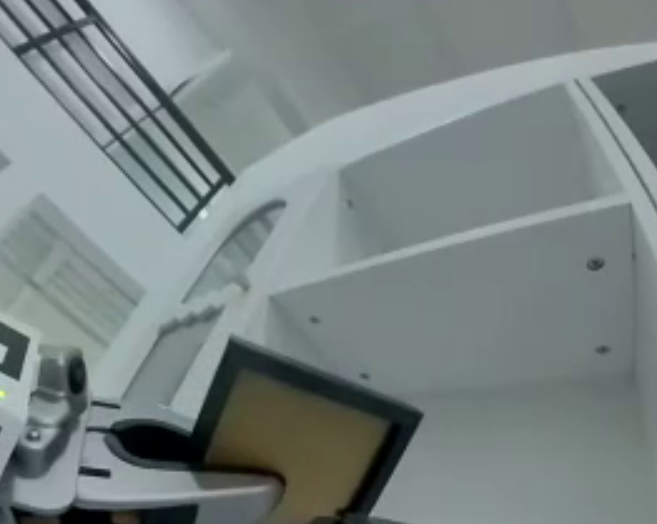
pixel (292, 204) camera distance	63.2 centimeters
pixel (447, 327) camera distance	40.7 centimeters
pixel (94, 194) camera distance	188.7 centimeters
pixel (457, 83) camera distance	169.6 centimeters
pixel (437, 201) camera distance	65.1 centimeters
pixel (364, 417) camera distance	18.5 centimeters
